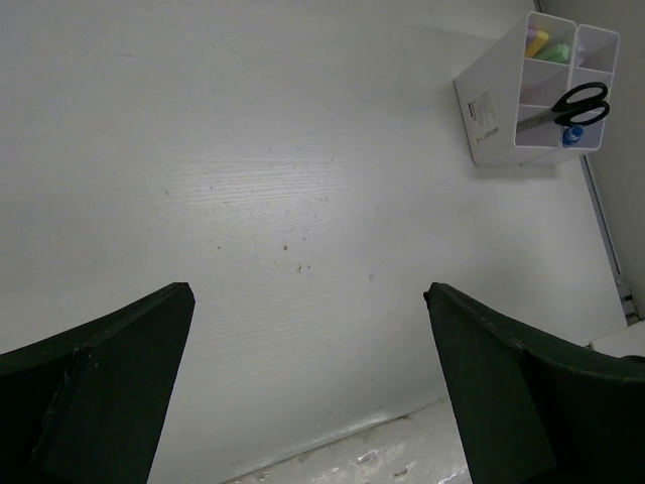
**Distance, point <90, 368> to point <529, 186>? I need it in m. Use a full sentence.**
The vector from point <90, 368> to point <529, 186> has a length of 0.655 meters.

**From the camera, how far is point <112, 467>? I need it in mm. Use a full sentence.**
The camera sees point <112, 467> at a depth of 94 millimeters.

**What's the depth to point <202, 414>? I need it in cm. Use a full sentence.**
The camera is separated from point <202, 414> by 35.8 centimeters.

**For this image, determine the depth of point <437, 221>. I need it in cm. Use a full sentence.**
The estimated depth of point <437, 221> from the camera is 51.8 centimeters.

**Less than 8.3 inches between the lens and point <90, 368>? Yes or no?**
yes

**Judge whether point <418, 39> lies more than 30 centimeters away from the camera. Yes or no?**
yes

